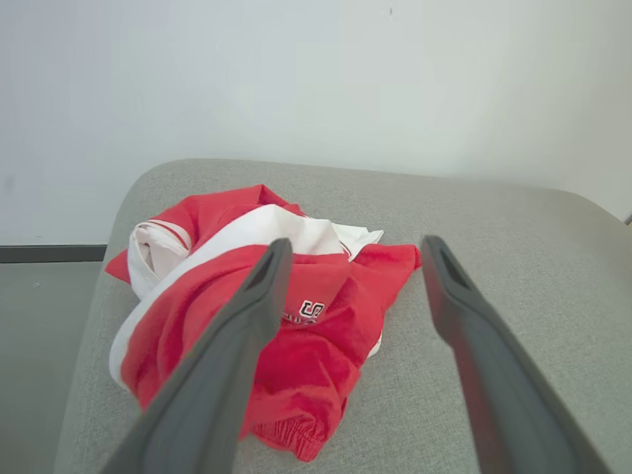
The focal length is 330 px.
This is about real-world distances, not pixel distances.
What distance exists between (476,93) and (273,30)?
366 mm

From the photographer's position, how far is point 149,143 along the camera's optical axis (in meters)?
0.564

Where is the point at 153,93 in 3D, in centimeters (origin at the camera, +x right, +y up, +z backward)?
(-24.4, 21.6, -50.6)

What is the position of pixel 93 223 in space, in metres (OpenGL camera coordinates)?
(-0.435, 0.026, -0.666)

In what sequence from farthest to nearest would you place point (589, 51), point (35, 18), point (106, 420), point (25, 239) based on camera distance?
point (25, 239) > point (589, 51) > point (35, 18) > point (106, 420)

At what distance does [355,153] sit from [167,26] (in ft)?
1.171

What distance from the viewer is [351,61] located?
0.508m

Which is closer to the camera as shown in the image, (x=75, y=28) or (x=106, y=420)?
(x=106, y=420)

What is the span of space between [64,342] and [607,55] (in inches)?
41.82

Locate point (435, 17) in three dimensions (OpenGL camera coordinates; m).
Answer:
(0.179, 0.329, -0.472)

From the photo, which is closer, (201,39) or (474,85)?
(201,39)

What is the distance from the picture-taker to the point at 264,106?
21.46 inches

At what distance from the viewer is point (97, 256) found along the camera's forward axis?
665mm

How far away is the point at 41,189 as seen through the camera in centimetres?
59.3

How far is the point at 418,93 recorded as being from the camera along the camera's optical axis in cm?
55.7

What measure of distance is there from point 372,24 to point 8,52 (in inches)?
19.54

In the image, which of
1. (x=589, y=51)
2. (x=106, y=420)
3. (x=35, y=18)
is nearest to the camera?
(x=106, y=420)

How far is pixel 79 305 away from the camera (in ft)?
1.936

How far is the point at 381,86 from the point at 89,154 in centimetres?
50.0

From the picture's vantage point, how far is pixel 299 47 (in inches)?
19.10

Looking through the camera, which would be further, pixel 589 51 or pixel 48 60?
pixel 589 51

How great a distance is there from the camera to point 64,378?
1.652ft

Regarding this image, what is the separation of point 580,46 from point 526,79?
10.2 centimetres
